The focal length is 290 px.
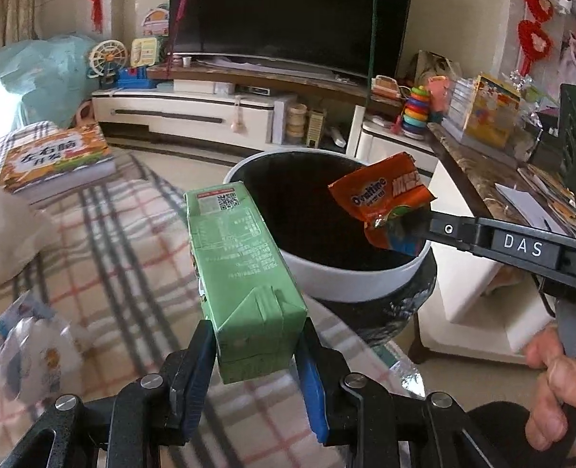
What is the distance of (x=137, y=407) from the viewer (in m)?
0.057

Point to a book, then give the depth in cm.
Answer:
[58,160], 27.1 cm

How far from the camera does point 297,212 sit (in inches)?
14.48

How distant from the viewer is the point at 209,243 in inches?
4.29

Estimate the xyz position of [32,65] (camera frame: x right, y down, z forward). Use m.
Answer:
(-1.500, -1.098, 1.055)

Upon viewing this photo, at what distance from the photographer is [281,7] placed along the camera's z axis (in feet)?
3.630

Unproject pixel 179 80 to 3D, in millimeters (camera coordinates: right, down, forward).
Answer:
(-527, -799, 1289)

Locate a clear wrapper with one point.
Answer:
(33, 353)

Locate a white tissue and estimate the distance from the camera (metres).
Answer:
(5, 229), 0.137 metres

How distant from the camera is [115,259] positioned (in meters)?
0.192

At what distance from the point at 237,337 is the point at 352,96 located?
50.61 inches

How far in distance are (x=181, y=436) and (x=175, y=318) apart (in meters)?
0.125

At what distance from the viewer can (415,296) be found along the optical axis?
22.3 centimetres

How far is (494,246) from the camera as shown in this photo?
4.02 inches

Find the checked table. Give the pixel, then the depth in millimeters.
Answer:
[133,273], 189 millimeters

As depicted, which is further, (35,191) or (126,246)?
(35,191)

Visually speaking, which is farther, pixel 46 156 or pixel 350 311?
pixel 46 156

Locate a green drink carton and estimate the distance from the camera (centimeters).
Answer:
(240, 268), 10.4 centimeters

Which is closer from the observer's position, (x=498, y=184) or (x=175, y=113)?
(x=498, y=184)

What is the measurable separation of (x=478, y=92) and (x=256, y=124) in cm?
96.8

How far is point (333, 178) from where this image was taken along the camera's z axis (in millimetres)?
353

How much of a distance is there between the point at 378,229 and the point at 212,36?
155.8 centimetres
